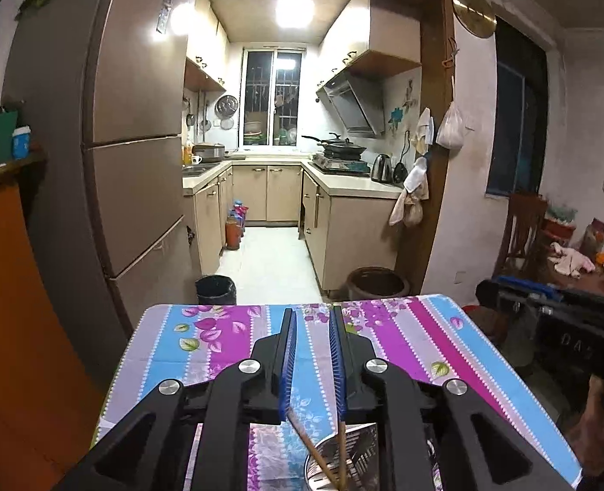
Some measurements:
Guess how far the spot at (237,253) is from the lens. Tell me briefly.
2.51 m.
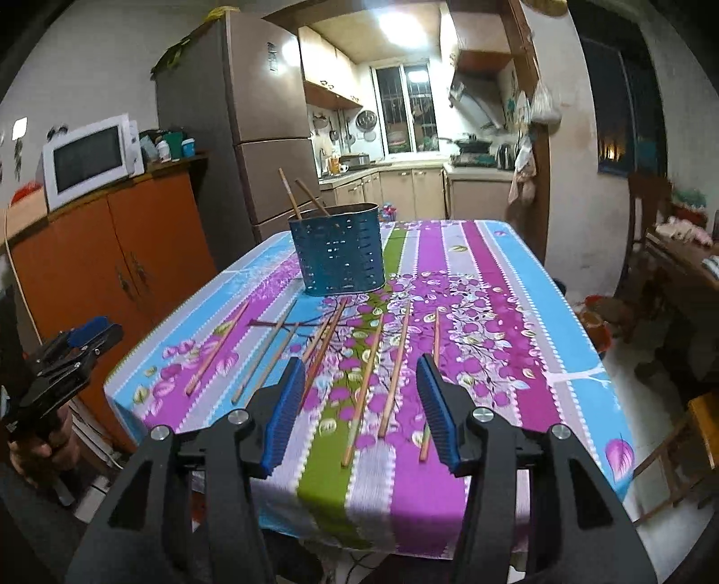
Guess how far the spot at (210,359) is from the lens. Tell me briefly.
0.37 m.
